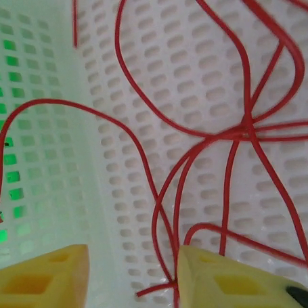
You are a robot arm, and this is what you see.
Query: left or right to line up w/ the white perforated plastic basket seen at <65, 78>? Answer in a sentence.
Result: To center on the white perforated plastic basket seen at <65, 78>, the arm must translate left.
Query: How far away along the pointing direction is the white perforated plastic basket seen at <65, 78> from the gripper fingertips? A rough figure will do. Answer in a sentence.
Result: Ignoring sideways offset, the white perforated plastic basket seen at <65, 78> is ahead of the fingertips along the gripper's pointing direction by 5 in.
